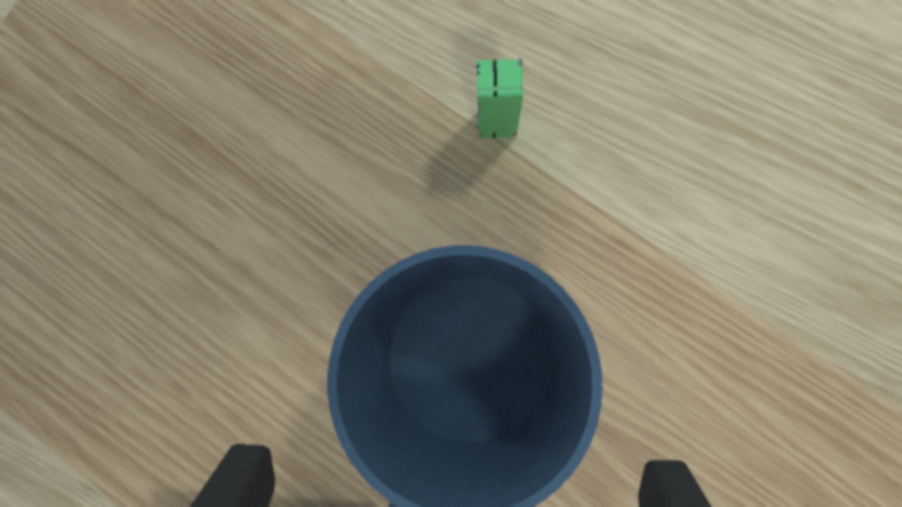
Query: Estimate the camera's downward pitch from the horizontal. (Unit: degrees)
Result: 84°.
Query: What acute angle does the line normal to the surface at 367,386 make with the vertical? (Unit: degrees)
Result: 86°.
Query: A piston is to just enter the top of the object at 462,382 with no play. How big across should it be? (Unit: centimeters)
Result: 7.6cm.
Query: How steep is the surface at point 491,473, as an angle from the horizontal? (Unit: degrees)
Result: 86°.
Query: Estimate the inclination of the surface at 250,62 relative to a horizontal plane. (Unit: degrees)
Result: 0°.
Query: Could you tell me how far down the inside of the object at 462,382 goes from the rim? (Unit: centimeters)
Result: 6.4cm.
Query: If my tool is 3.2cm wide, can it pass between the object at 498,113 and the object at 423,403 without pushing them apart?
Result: Yes.
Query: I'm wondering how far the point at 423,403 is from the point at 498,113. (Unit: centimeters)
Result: 11.9cm.
